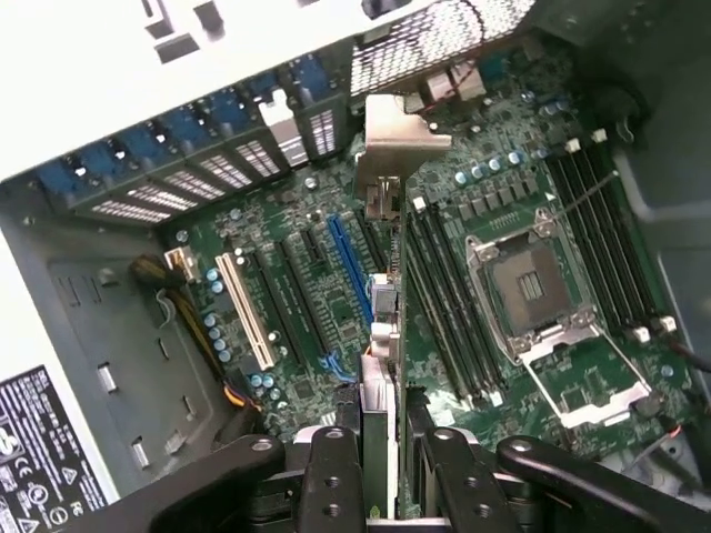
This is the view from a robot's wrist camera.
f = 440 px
farther from camera (the spot at (594,163) vs the spot at (449,51)): the spot at (594,163)
farther from camera (the spot at (64,289) vs the spot at (330,318)): the spot at (330,318)
farther from camera (the spot at (493,308) vs the spot at (52,476)): the spot at (493,308)
estimated depth of the spot at (82,113): 16 cm
the spot at (82,113) ↔ the spot at (64,289) distance: 8 cm
the spot at (493,308)–the spot at (330,318) distance: 12 cm
